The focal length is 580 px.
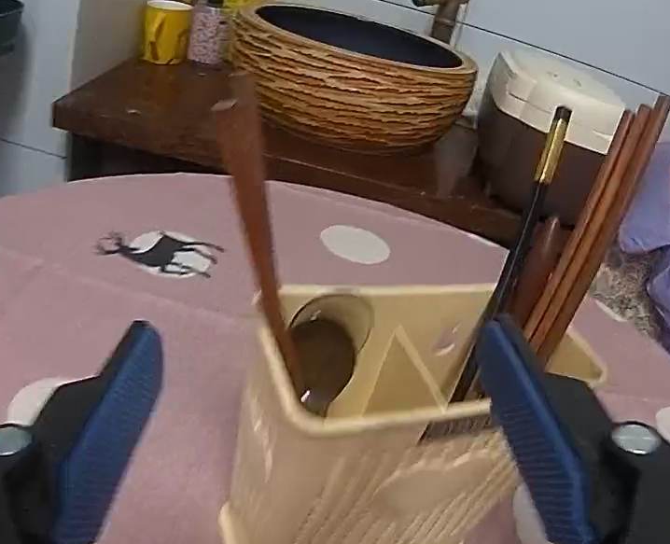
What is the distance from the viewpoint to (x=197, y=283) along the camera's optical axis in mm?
463

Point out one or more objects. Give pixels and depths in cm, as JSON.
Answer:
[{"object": "cream plastic utensil holder", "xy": [367, 465], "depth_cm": 19.4}]

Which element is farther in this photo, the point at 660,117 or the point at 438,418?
the point at 660,117

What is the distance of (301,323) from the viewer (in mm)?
207

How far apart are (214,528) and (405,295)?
0.547ft

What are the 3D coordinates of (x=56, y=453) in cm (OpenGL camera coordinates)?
(-4.2, -2.9, -7.8)

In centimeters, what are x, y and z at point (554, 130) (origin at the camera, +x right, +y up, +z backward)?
(10.8, 6.6, -25.9)

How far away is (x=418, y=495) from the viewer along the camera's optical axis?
22.6cm

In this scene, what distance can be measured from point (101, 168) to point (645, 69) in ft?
3.58

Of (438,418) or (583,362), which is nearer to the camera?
(438,418)

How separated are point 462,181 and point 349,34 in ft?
1.21

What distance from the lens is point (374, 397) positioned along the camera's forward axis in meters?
0.26

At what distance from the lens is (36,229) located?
45.5 centimetres

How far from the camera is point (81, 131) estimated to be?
27.82 inches

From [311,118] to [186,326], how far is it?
41.3 cm

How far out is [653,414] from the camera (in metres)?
0.45

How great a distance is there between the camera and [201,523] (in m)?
0.29

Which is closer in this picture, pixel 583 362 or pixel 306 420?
pixel 306 420
